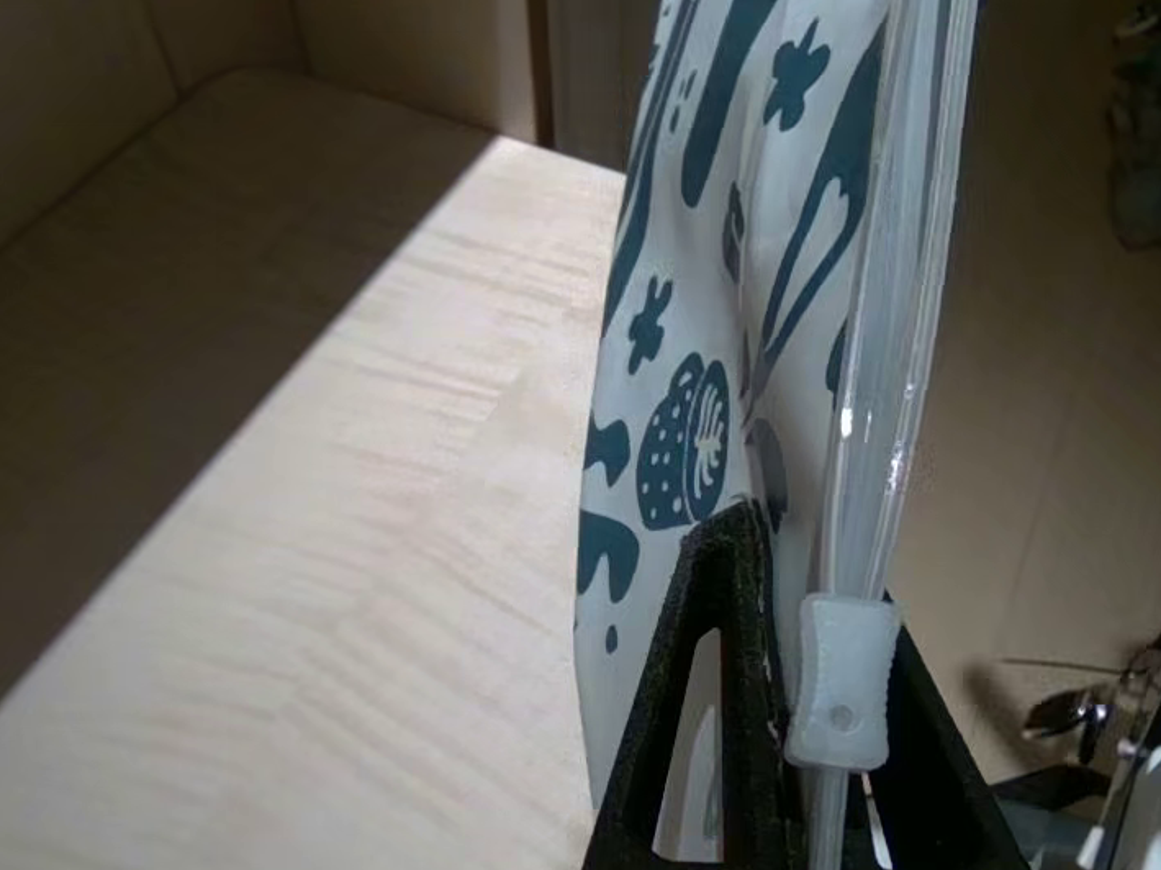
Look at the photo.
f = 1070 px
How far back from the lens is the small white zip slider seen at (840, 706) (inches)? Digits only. 3.6
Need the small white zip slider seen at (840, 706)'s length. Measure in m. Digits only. 0.015
